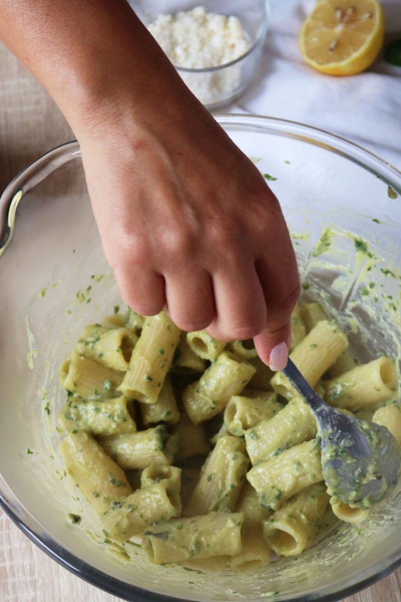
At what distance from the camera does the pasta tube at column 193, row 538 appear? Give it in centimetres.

42.9 centimeters

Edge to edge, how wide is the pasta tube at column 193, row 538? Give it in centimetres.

1.8 centimeters

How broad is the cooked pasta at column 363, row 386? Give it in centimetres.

2.2 centimeters

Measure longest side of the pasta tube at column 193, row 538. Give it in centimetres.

4.6 centimeters

